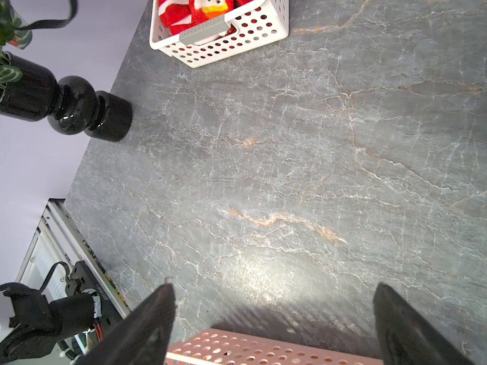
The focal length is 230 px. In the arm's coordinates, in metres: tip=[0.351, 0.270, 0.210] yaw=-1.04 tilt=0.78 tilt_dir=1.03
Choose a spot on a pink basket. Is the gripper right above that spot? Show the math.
Pink basket: pixel (252, 357)
Going straight down, the gripper lands at: (345, 247)
Offset right in the image ≈ -0.092 m
Offset up in the image ≈ -0.104 m
Image right, in the arm's axes = (cos(yaw), sin(yaw)) = (cos(-1.04), sin(-1.04)) = (0.506, -0.862)
Image up, in the arm's axes = (-sin(yaw), cos(yaw)) = (0.862, 0.506)
Move = offset right × image right + offset up × image up = -0.092 × (0.506, -0.862) + (-0.104) × (0.862, 0.506) = (-0.136, 0.027) m
New position = tip + move = (0.351, 0.270) + (-0.136, 0.027) = (0.215, 0.297) m
Distance to move = √((-0.136)² + 0.027²) = 0.139 m
Lined up (within 0.02 m)? 0.139 ≥ 0.02, so no
